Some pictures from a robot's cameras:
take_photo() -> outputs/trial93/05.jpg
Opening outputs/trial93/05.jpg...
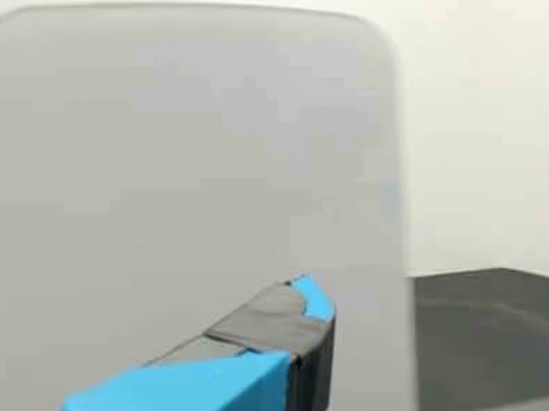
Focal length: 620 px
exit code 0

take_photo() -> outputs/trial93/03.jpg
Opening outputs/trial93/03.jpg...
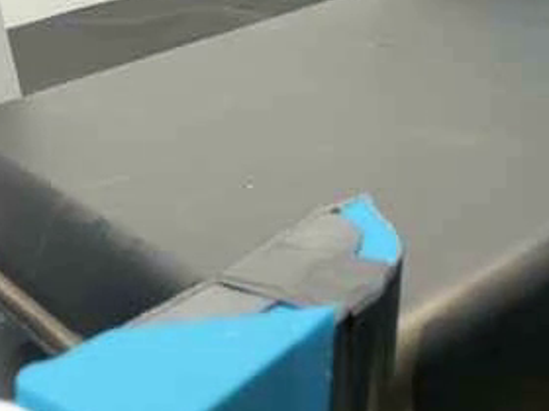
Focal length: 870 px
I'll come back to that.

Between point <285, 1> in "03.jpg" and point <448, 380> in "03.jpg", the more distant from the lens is point <285, 1> in "03.jpg".
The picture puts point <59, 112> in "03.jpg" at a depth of 33.1 cm.
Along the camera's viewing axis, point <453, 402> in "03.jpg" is 15.5 cm out.
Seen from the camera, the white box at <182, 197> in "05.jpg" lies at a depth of 30.5 cm.
